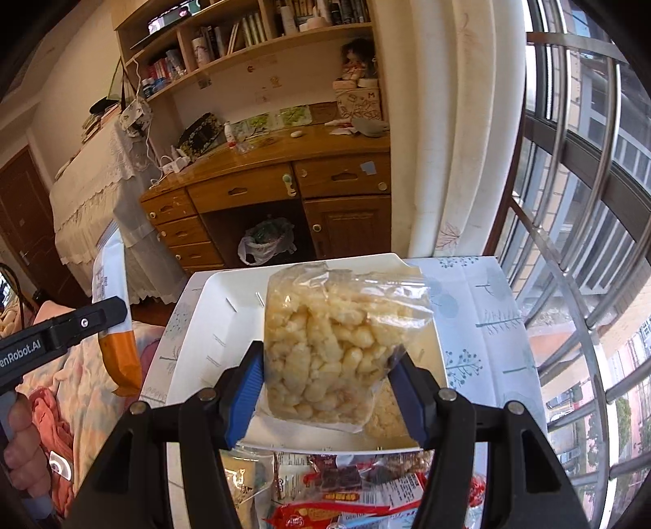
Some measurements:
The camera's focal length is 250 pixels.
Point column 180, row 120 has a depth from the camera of 106.7 cm.
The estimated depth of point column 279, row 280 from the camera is 9.8 cm.
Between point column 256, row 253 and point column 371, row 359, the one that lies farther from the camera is point column 256, row 253.
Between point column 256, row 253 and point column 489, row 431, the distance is 129.7 cm.
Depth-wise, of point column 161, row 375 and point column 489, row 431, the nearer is point column 489, row 431.
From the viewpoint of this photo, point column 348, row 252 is 102.0 cm away.
